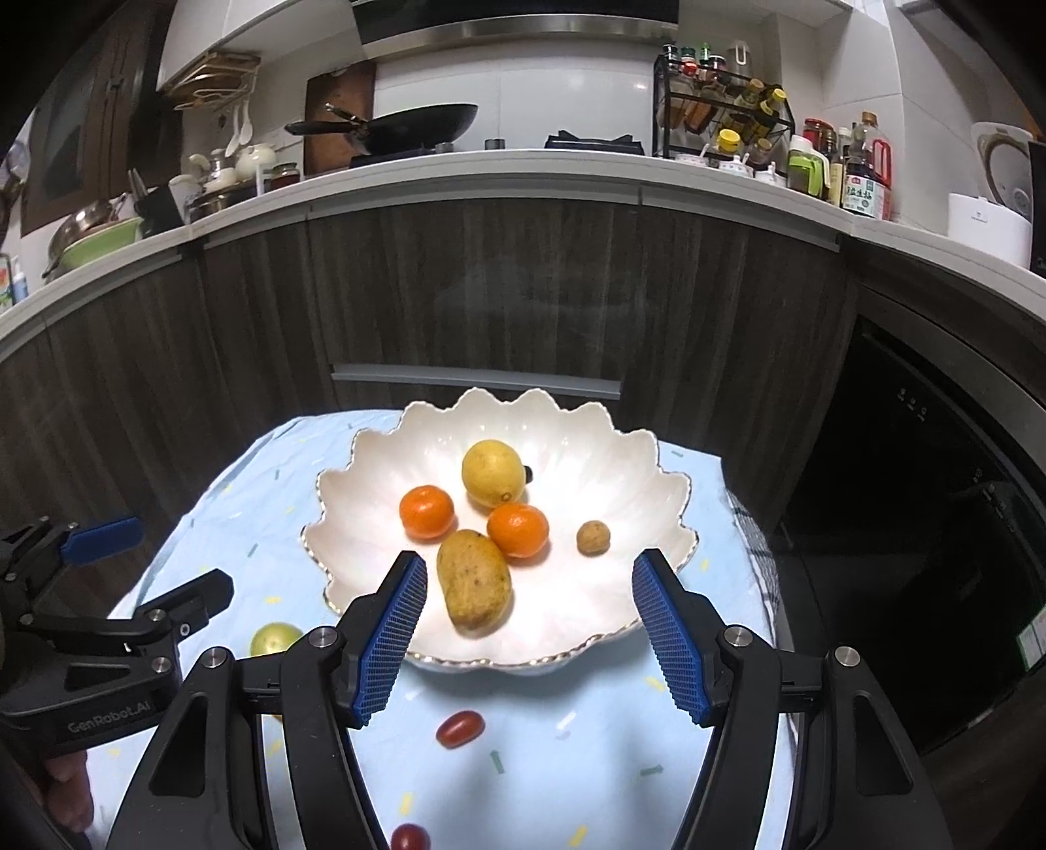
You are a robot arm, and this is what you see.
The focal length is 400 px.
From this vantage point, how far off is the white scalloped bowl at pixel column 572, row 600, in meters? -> 0.275 meters
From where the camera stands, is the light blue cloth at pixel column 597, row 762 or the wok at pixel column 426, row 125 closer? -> the light blue cloth
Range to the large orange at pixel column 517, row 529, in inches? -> 11.3 inches
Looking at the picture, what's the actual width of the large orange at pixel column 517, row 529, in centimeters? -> 4.5 centimeters
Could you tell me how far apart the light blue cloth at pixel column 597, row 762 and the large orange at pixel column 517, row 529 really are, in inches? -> 6.7 inches
